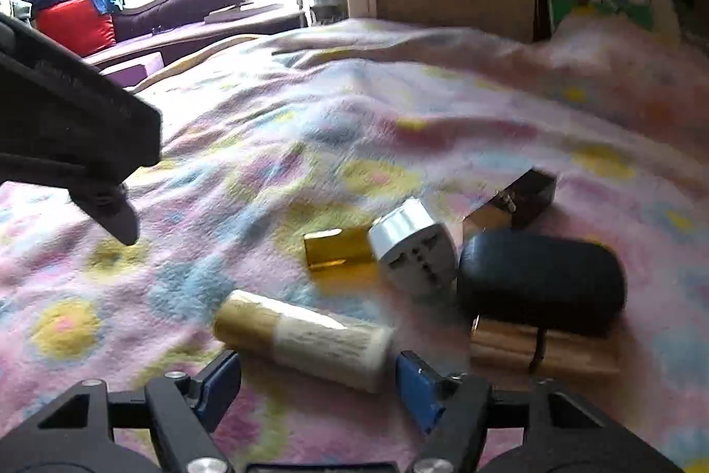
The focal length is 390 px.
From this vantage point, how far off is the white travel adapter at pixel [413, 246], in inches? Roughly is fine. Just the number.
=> 7
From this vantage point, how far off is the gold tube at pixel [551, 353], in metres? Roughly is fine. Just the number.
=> 0.14
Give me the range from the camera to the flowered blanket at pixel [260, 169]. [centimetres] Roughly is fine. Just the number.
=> 28
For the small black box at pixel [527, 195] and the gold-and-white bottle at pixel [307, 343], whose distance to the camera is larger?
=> small black box
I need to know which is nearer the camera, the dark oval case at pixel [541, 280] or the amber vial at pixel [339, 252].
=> dark oval case
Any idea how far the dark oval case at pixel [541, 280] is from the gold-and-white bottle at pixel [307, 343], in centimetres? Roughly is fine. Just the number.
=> 11
